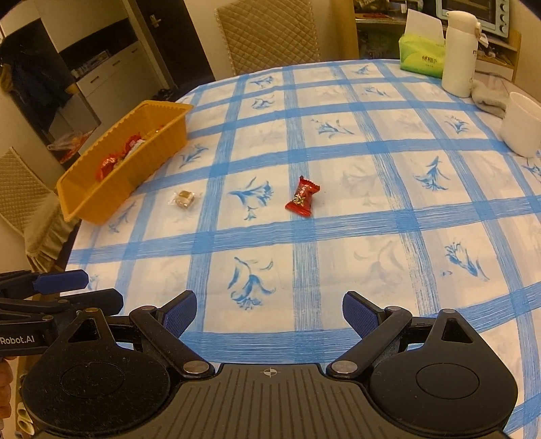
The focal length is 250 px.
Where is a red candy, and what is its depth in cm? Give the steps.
Pixel: (301, 203)
Edge pixels: (296, 213), (312, 182)
Size in the image = sqrt((312 - 296)^2 + (213 - 182)^2) = 35 px
True size ≈ 3.8 cm
Distance from the camera = focal length * true size / size in the image = 250 * 3.8 / 35 = 27.1 cm
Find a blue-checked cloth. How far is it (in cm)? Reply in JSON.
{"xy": [425, 218], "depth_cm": 23.4}
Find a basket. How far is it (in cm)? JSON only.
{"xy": [87, 199], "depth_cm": 29.3}
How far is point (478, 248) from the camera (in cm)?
19.9
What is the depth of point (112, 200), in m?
0.345
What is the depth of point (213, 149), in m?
0.384
